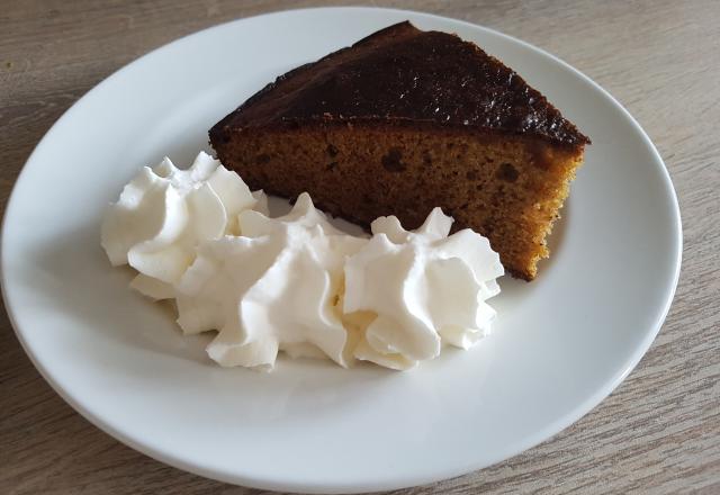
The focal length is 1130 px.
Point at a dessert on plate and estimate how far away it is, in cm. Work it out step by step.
Position in the image: (412, 140)
Edges: (226, 116), (577, 167)
Apparent size = √((577 − 226)² + (167 − 116)²) = 355 px
Physical size ≈ 11.0 cm
Distance = focal length × physical size ÷ apparent size = 1130 × 11.0 ÷ 355 = 35.0 cm
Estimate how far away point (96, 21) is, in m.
0.44
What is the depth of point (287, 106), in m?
0.36
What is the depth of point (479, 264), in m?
0.32
